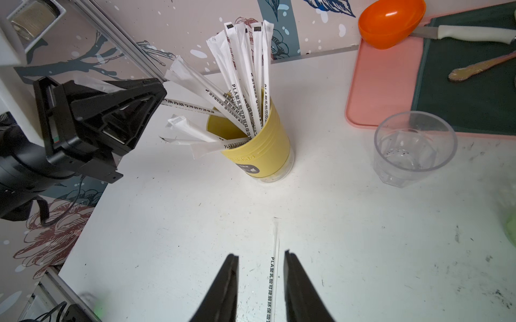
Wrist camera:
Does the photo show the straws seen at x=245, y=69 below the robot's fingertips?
No.
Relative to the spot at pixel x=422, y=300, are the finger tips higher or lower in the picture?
The finger tips are higher in the picture.
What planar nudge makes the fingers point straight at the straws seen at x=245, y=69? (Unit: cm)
2.2 centimeters left and 7.9 centimeters up in the end effector's frame.
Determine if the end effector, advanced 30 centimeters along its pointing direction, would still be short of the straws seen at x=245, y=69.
No
